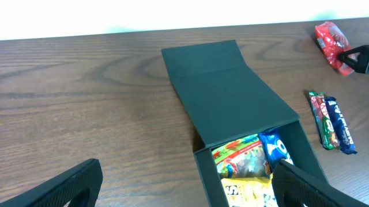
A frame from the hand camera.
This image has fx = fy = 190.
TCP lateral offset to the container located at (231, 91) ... 9.5 centimetres right
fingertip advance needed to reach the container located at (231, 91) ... 29.1 centimetres
